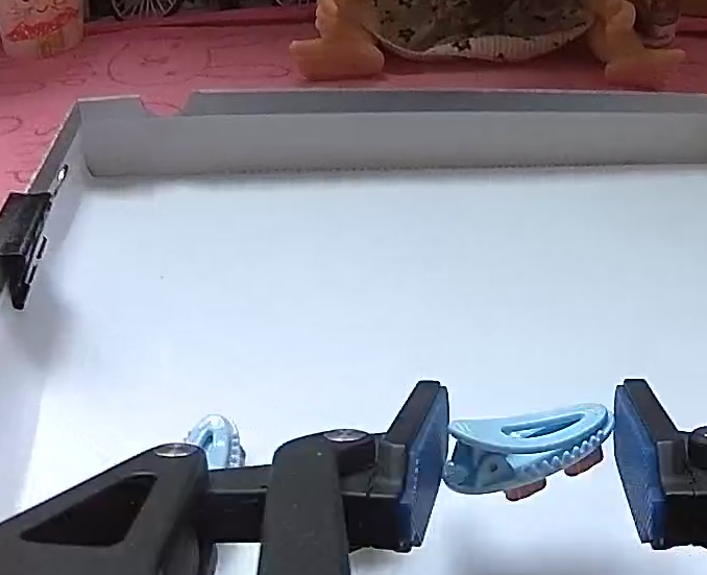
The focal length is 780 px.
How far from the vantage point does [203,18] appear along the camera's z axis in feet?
1.534

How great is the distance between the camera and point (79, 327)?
23.2 centimetres

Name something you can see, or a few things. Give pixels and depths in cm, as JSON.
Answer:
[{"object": "black binder clip", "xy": [16, 239], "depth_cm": 21.2}, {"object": "light blue hair clip", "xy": [527, 450], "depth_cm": 14.7}, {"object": "white shallow tray", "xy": [417, 105], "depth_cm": 30.5}]

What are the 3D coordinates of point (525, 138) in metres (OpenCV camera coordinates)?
(0.071, -0.062, 0.315)

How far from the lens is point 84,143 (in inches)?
11.62

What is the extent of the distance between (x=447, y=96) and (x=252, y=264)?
0.108m

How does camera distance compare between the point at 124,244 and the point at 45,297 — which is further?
the point at 124,244

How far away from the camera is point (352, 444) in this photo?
0.108 m

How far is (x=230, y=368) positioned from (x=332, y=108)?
0.126 meters

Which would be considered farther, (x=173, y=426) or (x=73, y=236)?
(x=73, y=236)

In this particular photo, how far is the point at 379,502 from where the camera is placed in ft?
0.335

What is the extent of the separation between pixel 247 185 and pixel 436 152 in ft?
0.255

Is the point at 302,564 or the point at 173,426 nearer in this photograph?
the point at 302,564

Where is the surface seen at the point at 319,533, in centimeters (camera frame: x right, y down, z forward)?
(-0.4, 2.6, 8.1)

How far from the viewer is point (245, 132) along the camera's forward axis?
302mm

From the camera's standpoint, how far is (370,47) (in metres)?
0.398

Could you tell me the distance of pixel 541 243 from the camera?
0.275m

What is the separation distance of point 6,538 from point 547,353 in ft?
0.591
